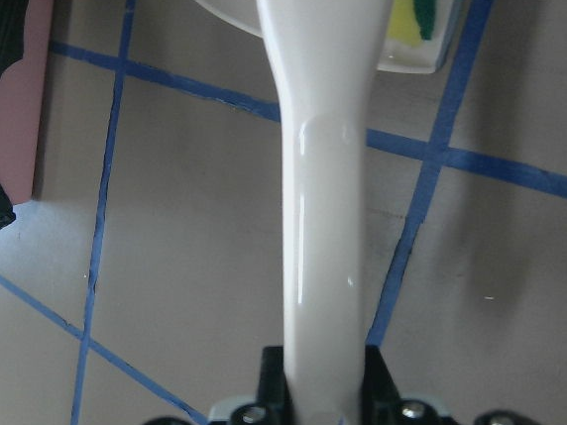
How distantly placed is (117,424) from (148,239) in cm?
17.5

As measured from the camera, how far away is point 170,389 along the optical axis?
36.1cm

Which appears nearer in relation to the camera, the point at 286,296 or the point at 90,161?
the point at 286,296

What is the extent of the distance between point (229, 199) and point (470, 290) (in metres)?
0.158

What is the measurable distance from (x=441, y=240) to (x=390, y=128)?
65 millimetres

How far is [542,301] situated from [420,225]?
2.66 inches

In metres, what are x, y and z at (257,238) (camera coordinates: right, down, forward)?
(-0.017, 0.017, 0.299)

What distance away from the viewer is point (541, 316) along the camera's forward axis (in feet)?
0.723

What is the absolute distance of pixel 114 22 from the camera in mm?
342

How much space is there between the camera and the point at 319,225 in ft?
0.416

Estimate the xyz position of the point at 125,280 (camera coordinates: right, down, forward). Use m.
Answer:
(-0.127, 0.055, 0.371)

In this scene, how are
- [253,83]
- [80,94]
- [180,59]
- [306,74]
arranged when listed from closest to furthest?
1. [306,74]
2. [253,83]
3. [180,59]
4. [80,94]

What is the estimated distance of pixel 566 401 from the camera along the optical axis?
0.221m

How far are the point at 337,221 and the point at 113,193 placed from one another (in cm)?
28.1

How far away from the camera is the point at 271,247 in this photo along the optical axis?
0.295 metres

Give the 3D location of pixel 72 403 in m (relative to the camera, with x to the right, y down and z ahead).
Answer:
(-0.196, 0.178, 0.431)

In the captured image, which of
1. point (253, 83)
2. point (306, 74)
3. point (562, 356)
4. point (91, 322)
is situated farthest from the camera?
point (91, 322)

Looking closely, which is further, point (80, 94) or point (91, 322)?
point (91, 322)

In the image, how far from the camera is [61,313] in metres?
0.421

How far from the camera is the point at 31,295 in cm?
44.3

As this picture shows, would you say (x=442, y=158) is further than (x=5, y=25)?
No

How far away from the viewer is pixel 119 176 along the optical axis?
35.8 cm

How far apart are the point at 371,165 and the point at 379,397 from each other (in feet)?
0.492
